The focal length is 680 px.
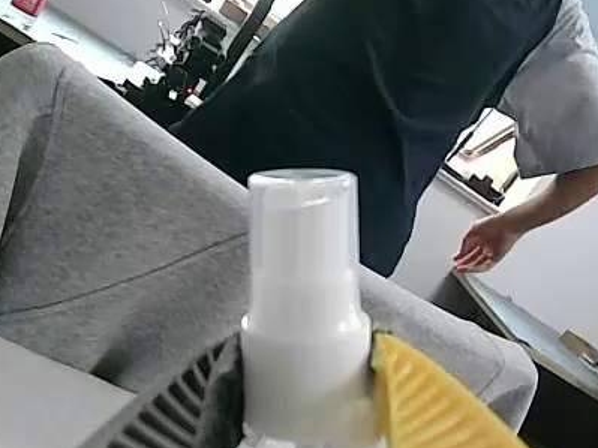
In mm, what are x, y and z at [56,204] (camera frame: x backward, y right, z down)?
(-470, -166, -13)

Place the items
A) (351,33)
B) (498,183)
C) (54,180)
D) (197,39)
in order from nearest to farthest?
(54,180) → (351,33) → (197,39) → (498,183)

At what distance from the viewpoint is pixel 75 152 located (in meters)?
0.46

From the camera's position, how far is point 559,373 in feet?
6.07

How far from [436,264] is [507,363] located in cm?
204.5

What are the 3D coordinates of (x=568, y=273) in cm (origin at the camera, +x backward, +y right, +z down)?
(-256.3, 103.4, 19.0)

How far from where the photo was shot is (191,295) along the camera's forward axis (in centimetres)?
49.6

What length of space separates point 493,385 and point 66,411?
0.32 meters

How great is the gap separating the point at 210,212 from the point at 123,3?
1.90 m

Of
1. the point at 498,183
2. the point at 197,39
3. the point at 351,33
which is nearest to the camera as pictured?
the point at 351,33

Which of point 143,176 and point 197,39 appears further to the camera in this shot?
point 197,39

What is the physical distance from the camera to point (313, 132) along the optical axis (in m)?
0.69

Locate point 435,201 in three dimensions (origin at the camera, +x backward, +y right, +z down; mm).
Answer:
(-2471, 503, -83)

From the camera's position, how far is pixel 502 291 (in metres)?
2.56

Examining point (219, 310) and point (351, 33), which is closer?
point (219, 310)

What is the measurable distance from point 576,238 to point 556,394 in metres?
0.85

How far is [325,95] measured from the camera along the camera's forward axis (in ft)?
2.26

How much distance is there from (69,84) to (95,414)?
0.23 metres

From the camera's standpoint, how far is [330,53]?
688 millimetres

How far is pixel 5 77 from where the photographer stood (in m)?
0.44

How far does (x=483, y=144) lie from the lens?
243.5 cm

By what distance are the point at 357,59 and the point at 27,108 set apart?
13.67 inches

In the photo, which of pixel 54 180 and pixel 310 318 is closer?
pixel 310 318
